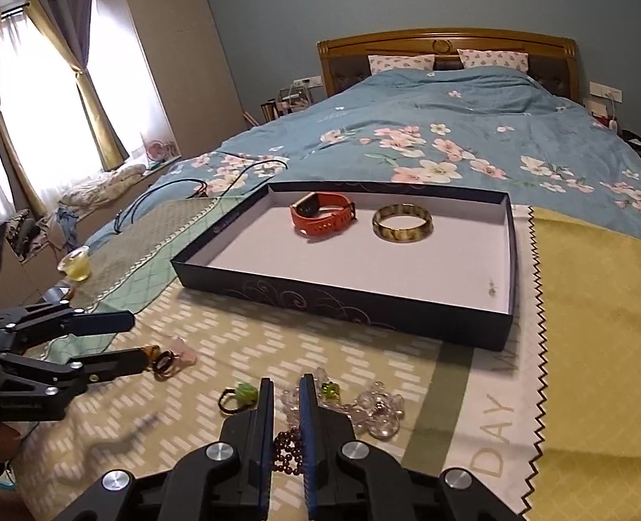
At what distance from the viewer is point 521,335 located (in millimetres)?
196

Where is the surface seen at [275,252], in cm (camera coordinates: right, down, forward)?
(-4.5, -0.8, 33.8)

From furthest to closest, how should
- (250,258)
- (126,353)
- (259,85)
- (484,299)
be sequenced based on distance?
1. (259,85)
2. (250,258)
3. (484,299)
4. (126,353)

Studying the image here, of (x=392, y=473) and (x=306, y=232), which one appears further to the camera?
(x=306, y=232)

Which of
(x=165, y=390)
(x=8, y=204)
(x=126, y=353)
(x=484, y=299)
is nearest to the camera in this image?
(x=126, y=353)

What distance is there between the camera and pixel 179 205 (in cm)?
54.4

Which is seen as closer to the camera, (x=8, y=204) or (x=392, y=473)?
(x=392, y=473)

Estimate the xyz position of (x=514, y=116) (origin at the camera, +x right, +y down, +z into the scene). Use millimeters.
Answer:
(779, -597, 1086)

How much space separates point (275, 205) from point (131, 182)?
2107 millimetres

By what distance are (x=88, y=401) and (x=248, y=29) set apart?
118.71 inches

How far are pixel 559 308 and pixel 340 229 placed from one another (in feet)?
0.744

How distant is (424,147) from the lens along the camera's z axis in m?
0.719

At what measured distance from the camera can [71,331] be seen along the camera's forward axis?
205mm

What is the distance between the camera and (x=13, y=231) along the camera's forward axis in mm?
1379

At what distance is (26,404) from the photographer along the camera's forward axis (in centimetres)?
11.3

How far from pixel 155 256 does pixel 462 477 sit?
16.48 inches

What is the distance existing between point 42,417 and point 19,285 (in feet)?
6.787

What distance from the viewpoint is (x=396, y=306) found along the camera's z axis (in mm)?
209

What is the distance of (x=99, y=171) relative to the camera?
2156mm

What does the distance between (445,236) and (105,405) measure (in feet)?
1.102

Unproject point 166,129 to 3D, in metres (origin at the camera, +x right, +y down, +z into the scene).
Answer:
(-1.170, -1.071, 2.294)

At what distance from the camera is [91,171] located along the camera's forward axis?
209.9cm

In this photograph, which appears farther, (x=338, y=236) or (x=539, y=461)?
(x=338, y=236)
